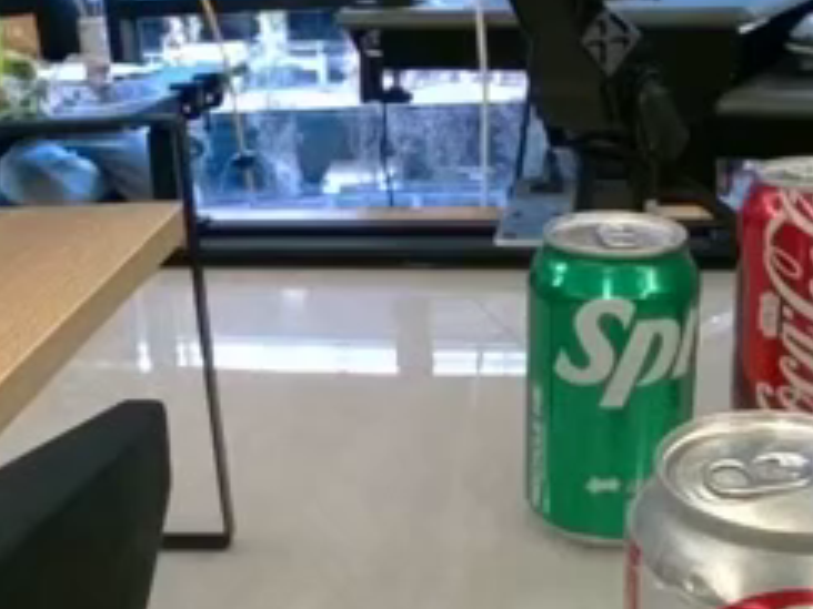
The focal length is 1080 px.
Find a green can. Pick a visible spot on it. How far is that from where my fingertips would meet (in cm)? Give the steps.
Where the fingertips would meet: pixel (466, 458), depth ≈ 11.0 cm
Green can: pixel (611, 287), depth ≈ 38.4 cm
Ahead = object depth − fingertip depth = 38.4 − 11.0 = 27.4 cm
Right of the fingertips ≈ 7.7 cm
Down from the fingertips ≈ -1.3 cm
Distance = √(ahead² + right² + down²) = √(27.4² + 7.7² + (-1.3)²) = 28.5 cm
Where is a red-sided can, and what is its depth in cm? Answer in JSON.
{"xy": [811, 271], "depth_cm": 46.0}
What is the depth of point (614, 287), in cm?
38.4
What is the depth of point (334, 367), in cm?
60.9
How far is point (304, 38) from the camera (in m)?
3.495
